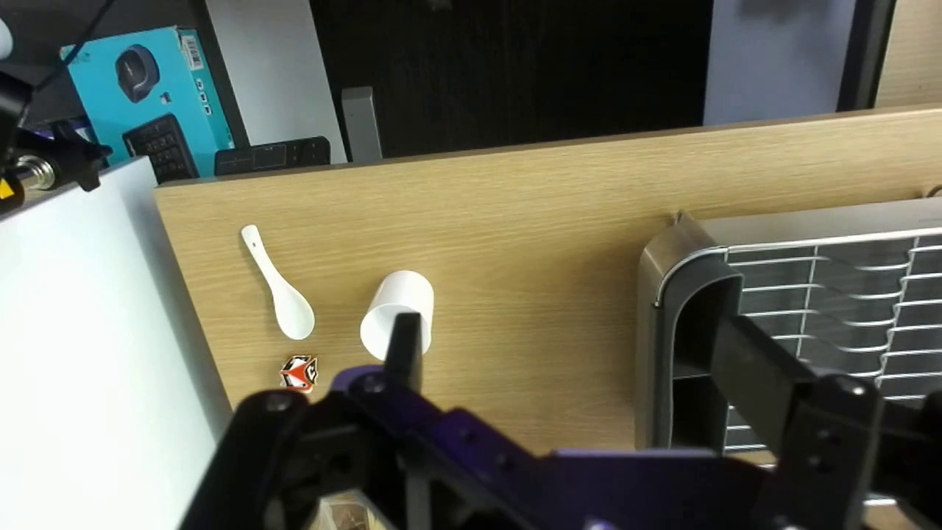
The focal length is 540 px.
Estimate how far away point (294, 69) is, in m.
1.03
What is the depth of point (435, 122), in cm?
134.3
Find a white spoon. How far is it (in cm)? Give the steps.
Location: (292, 308)
Edge pixels: (249, 225), (305, 337)
Apparent size = sqrt((305 - 249)^2 + (337 - 225)^2) = 125 px
Real size ≈ 14.6 cm
Depth = focal length * real size / apparent size = 540 * 14.6 / 125 = 63.1 cm
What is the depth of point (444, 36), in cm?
125.5
